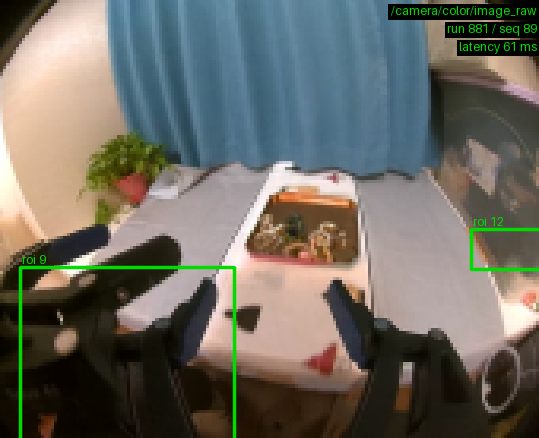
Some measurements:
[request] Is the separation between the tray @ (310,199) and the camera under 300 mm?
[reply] No.
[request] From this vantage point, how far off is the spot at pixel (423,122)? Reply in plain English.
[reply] From where the picture was taken, the spot at pixel (423,122) is about 473 mm away.
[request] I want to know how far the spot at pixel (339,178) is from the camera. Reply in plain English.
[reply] The scene depth at the spot at pixel (339,178) is 713 mm.
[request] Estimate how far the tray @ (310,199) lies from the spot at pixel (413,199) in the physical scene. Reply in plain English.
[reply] The distance of the spot at pixel (413,199) from the tray @ (310,199) is about 347 mm.
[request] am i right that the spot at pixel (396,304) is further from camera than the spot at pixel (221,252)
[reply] No.
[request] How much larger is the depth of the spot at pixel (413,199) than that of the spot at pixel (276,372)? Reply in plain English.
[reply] Along the depth axis, the spot at pixel (413,199) lies beyond the spot at pixel (276,372) by 275 mm.
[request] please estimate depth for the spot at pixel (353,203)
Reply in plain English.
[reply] The spot at pixel (353,203) lies at roughly 557 mm from the camera.
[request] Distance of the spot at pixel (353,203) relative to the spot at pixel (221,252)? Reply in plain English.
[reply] The estimated distance from the spot at pixel (353,203) to the spot at pixel (221,252) is 382 mm.
